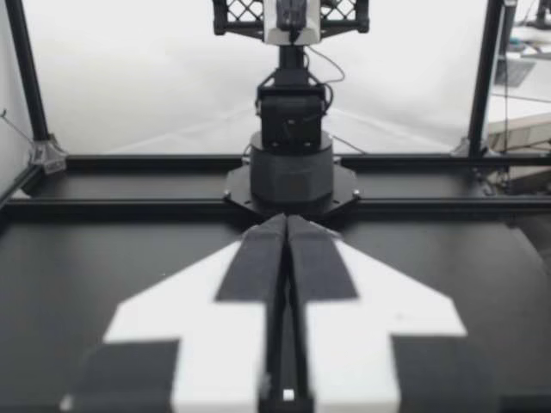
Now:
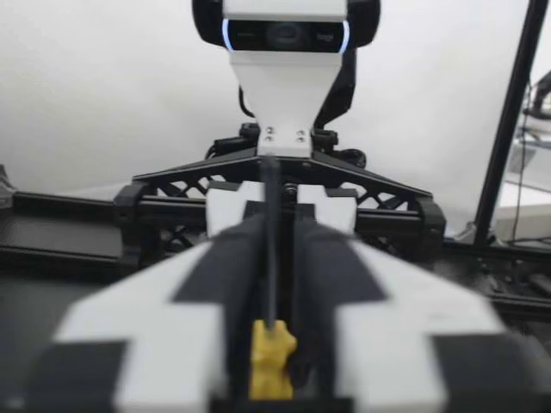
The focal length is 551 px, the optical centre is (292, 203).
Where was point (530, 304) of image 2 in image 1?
[515, 201]
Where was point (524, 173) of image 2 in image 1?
[522, 86]
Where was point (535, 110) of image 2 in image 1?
[538, 21]
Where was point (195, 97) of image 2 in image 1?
[209, 53]
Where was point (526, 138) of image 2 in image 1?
[526, 51]
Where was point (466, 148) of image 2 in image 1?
[455, 70]
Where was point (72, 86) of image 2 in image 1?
[101, 57]
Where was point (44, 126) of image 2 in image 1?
[82, 95]
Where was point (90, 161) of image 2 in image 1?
[125, 121]
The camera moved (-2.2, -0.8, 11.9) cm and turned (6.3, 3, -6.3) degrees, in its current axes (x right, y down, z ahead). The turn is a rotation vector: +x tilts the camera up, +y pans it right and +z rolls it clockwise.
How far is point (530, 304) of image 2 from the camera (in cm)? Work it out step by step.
In image 1: (515, 201)
Lens distortion: small
Without the rotation = (515, 201) rotated by (-6.3, -3, 6.3) degrees = (479, 284)
Disparity in x = 479 - 530 = -51 px
Pixels from centre = 479 - 292 = 187 px
Depth = (focal length · move right - pixels from centre · move ahead) / disparity = (551 · (-2.2) - 187 · 11.9) / (-51) = (-1212.2 - 2225.3) / (-51) = -3437.5 / (-51) = 67.4 cm
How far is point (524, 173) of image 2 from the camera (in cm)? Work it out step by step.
In image 1: (522, 86)
Lens distortion: small
Without the rotation = (522, 86) rotated by (-6.3, -3, 6.3) degrees = (494, 173)
Disparity in x = 494 - 524 = -30 px
Pixels from centre = 494 - 292 = 202 px
Depth = (focal length · move right - pixels from centre · move ahead) / disparity = (551 · (-2.2) - 202 · 11.9) / (-30) = (-1212.2 - 2403.8) / (-30) = -3616 / (-30) = 120.5 cm
